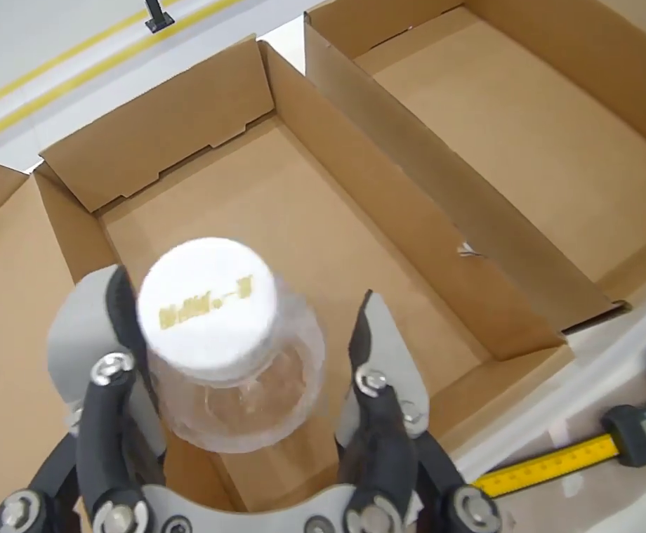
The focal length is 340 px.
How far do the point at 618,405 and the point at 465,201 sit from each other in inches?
6.57

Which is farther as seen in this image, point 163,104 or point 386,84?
point 386,84

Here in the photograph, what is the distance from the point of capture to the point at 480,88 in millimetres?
354

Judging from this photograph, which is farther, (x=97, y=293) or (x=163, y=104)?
(x=163, y=104)

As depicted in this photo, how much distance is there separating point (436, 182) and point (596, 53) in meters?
0.211

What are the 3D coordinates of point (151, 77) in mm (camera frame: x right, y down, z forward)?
(-845, -950, 1602)

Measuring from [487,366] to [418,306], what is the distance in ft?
0.192

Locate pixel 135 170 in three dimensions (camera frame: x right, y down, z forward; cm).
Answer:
(-16.7, -8.7, 28.3)

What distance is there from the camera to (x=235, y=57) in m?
0.280

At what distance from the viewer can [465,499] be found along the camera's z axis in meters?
0.075

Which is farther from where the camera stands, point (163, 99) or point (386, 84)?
point (386, 84)

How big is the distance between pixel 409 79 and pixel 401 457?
36.9 centimetres

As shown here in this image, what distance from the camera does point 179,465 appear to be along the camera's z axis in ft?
0.574

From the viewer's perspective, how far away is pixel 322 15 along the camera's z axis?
31.0cm

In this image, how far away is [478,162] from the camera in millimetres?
318

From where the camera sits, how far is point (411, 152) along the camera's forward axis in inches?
10.87

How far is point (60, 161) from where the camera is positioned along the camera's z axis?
0.793 ft

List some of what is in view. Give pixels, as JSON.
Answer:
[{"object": "bottle", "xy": [211, 317]}]
